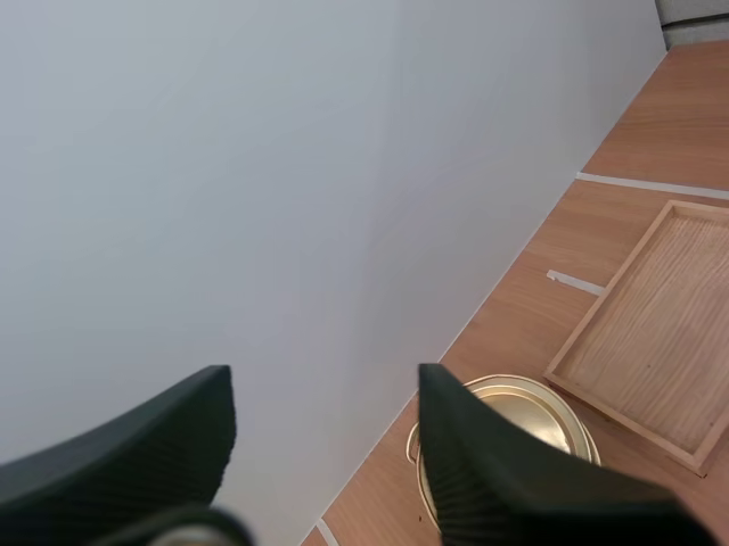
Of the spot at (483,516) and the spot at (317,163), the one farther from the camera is the spot at (317,163).
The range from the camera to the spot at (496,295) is 62.3 centimetres.
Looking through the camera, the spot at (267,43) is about 37.7 centimetres away.
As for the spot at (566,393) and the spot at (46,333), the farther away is the spot at (566,393).
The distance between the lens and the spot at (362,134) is 45.1 centimetres.
